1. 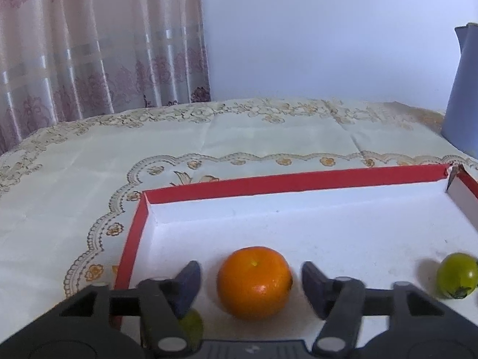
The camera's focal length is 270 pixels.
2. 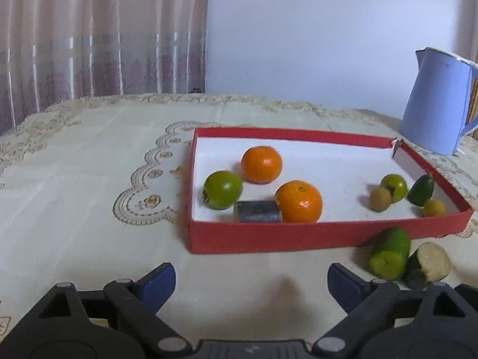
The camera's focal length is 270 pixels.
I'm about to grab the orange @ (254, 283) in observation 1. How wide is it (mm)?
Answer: Approximately 43mm.
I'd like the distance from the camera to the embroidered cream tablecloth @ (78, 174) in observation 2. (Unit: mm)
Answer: Approximately 280mm.
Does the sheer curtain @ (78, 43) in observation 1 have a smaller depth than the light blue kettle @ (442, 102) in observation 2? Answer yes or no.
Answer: No.
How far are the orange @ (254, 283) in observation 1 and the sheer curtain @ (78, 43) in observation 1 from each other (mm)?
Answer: Approximately 889mm.
